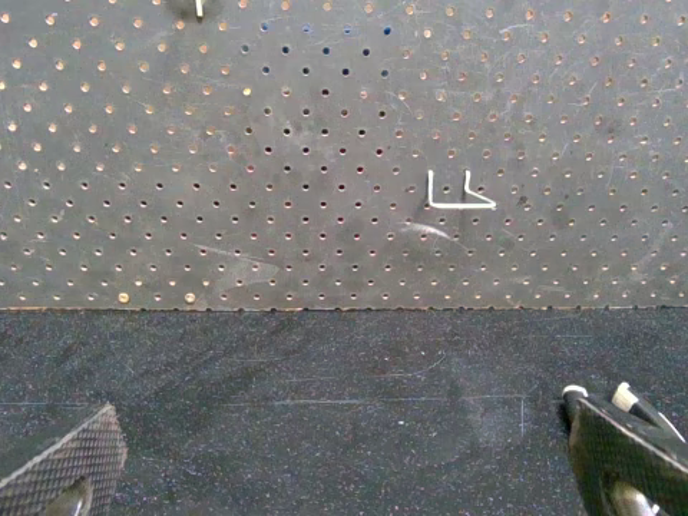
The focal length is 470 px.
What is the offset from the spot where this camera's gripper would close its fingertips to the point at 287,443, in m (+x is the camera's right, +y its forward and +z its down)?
(-0.032, 0.179, 0.075)

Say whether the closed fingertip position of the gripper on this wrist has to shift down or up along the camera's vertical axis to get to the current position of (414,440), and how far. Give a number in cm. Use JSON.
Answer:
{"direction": "down", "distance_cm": 7.5}

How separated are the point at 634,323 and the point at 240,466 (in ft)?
1.108

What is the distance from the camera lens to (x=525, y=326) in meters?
0.386

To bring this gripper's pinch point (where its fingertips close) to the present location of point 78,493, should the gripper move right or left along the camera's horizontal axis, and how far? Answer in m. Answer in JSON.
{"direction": "left", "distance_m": 0.048}

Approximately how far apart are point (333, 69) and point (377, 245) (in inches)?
5.28

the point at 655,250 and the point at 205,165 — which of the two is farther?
the point at 655,250

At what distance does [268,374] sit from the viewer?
1.059 ft

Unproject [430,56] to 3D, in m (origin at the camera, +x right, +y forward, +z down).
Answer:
(0.057, 0.308, -0.133)

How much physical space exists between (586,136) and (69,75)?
0.358m

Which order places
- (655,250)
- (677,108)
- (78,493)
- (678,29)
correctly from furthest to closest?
(655,250) > (677,108) > (678,29) > (78,493)

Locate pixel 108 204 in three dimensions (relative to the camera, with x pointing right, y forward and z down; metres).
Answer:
(-0.172, 0.334, -0.039)

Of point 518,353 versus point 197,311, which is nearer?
point 518,353

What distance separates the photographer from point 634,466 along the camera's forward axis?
0.072m

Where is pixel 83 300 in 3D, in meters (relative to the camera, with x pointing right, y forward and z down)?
(-0.210, 0.368, 0.034)

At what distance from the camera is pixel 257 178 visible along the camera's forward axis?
335 mm

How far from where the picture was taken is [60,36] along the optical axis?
0.284 meters

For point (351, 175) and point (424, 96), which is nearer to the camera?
point (424, 96)

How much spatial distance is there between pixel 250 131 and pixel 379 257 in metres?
0.137

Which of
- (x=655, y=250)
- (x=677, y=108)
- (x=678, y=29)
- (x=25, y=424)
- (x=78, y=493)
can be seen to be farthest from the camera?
(x=655, y=250)

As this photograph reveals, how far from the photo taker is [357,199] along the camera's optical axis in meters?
0.348

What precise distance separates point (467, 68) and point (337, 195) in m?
0.124

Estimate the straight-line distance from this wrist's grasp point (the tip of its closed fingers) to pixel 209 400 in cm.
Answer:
22.9

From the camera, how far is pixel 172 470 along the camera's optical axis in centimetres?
25.5

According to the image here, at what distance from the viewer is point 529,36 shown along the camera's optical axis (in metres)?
0.307

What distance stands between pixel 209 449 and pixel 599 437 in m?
0.238

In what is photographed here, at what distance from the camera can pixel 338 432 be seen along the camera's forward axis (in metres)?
0.284
